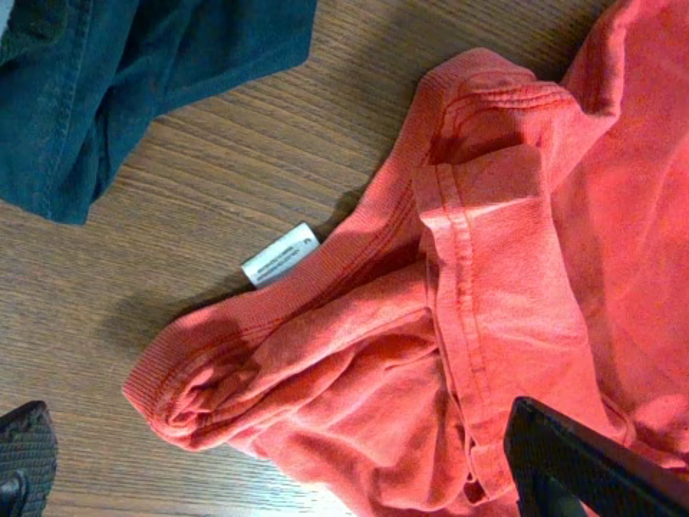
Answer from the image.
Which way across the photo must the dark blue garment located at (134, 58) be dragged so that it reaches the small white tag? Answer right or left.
right
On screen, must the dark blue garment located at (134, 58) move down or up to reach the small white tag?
down
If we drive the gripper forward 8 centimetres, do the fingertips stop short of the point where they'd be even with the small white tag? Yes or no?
yes
